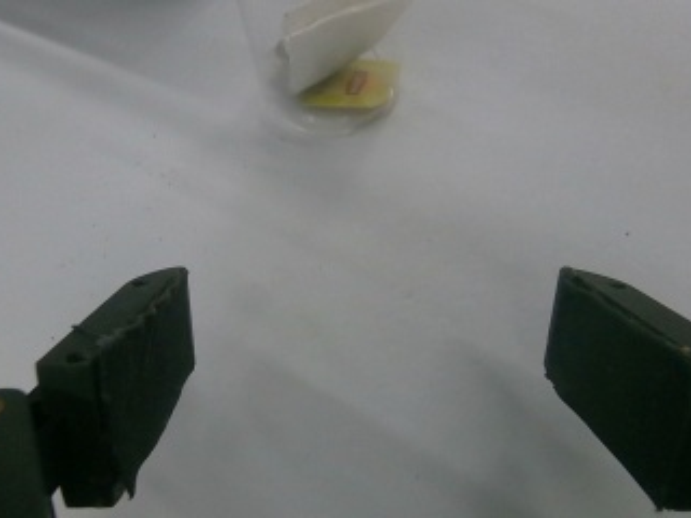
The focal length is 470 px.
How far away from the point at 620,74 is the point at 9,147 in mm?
223

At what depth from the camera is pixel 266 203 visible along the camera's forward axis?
145mm

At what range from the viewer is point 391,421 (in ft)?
0.365

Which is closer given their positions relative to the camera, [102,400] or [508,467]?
[102,400]

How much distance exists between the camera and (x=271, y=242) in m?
0.137

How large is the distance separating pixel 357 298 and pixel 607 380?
65 millimetres

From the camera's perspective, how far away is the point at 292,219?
14.2 centimetres

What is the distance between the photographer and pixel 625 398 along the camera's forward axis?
0.073m

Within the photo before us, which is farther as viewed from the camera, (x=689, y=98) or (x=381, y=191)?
(x=689, y=98)

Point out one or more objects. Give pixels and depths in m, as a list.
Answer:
- tea bag (333, 42): 0.137 m

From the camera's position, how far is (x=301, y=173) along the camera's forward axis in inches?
5.95

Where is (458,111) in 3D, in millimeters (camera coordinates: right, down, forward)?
(40, -52, 167)

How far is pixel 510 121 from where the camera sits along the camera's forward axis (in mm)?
164

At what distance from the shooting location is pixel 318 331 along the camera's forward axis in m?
0.123

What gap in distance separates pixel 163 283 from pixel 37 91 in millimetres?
141

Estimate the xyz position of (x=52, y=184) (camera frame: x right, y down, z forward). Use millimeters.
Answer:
(-95, -24, 148)

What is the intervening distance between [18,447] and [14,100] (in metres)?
0.169

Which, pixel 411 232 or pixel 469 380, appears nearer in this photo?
pixel 469 380
